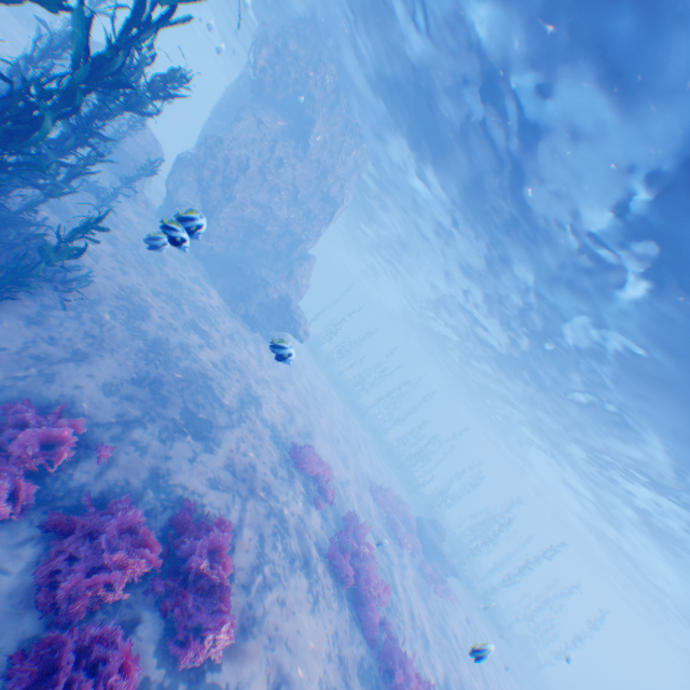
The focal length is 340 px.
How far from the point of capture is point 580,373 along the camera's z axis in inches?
691

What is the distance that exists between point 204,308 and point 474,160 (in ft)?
42.8

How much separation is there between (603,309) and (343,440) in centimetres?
1585

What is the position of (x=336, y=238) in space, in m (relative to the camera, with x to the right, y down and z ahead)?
(-1.37, -18.03, 58.56)

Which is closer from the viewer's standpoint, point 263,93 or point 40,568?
point 40,568

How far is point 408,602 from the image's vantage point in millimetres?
13617

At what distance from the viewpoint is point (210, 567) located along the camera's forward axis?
6180 mm

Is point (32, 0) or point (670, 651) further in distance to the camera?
point (670, 651)

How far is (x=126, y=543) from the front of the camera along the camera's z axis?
5.37 meters

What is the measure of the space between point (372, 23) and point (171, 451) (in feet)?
56.1

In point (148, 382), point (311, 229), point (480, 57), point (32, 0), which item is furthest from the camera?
point (311, 229)

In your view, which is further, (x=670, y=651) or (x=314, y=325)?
(x=314, y=325)

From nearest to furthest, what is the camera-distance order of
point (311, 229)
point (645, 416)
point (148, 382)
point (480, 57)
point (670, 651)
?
point (148, 382) < point (480, 57) < point (645, 416) < point (311, 229) < point (670, 651)

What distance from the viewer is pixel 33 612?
4.34 meters

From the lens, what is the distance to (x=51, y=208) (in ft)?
32.4

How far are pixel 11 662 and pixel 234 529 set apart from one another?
12.9ft

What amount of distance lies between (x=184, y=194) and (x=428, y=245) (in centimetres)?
1548

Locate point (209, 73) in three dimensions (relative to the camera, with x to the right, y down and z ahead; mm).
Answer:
(-24046, -48188, 61312)

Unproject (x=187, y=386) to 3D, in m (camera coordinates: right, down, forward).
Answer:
(-4.62, 1.22, 10.10)

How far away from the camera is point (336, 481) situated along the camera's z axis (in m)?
15.8

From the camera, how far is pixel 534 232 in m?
13.5

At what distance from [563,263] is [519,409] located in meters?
21.2

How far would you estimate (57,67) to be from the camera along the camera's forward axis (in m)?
17.2
